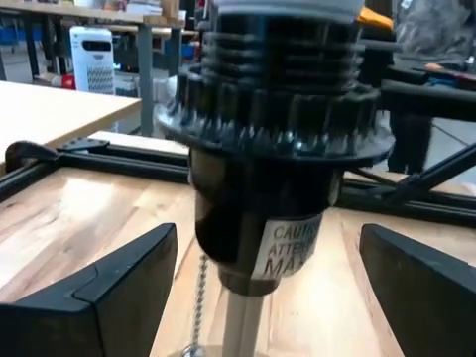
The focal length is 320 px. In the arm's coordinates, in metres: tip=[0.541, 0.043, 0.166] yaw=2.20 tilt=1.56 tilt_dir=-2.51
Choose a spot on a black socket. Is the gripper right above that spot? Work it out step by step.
Black socket: pixel (270, 169)
Where the gripper would land: below the picture
Gap right in the picture: about -0.009 m
Gap up in the picture: about -0.039 m, after correcting for the viewing angle (in raw pixels, the point is above the landing spot)
Picture right, in the arm's axes = (cos(yaw), sin(yaw)) = (cos(2.20), sin(2.20)) = (-0.589, 0.808)
Picture up, in the arm's axes = (-sin(yaw), cos(yaw)) = (-0.808, -0.589)
Move = gap right * picture right + gap up * picture up = -0.009 * (-0.589, 0.808) + (-0.039) * (-0.808, -0.589) = (0.037, 0.016) m
New position = tip + move = (0.541, 0.043) + (0.037, 0.016) = (0.578, 0.059) m
Distance to move = sqrt(0.037^2 + 0.016^2) = 0.040 m
Lined up (within 0.02 m)? 0.040 >= 0.02, so no
